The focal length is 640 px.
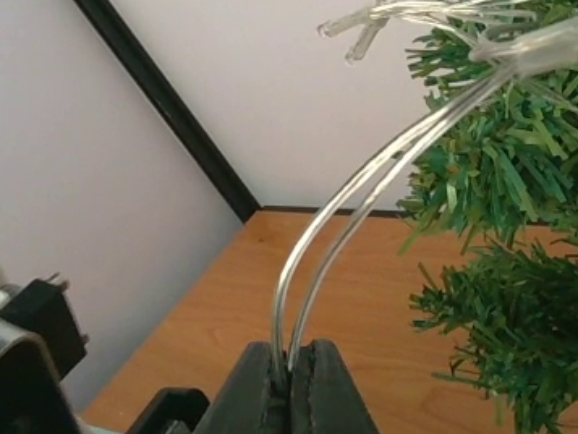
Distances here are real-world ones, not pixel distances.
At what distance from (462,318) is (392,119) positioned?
44.6 cm

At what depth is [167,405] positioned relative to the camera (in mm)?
185

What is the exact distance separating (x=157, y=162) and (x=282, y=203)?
0.186m

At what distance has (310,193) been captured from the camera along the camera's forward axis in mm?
852

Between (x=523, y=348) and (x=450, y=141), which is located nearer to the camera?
(x=450, y=141)

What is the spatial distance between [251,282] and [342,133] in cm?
21.7

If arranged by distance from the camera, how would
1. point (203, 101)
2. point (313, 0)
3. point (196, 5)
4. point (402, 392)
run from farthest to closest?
point (203, 101)
point (196, 5)
point (313, 0)
point (402, 392)

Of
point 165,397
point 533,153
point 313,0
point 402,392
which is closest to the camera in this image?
point 533,153

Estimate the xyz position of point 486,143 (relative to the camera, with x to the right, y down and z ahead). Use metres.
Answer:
(0.050, -0.019, 0.158)

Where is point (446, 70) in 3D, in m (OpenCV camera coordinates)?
(0.057, -0.053, 0.226)

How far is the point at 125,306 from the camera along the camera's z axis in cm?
86.8

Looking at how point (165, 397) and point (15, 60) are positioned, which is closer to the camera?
point (165, 397)

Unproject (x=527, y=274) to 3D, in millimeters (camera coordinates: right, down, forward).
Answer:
(78, 19, 211)

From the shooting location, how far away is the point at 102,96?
2.737ft

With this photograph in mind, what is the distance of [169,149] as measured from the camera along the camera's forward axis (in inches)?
35.49

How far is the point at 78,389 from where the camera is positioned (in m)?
0.831

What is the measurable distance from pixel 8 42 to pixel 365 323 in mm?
535

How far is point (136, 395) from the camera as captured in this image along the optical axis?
741 millimetres

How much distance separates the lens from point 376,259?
69.2 cm

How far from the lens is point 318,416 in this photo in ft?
0.235

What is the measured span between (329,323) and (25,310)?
542mm

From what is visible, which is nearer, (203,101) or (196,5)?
(196,5)

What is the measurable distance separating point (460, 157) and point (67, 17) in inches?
29.71
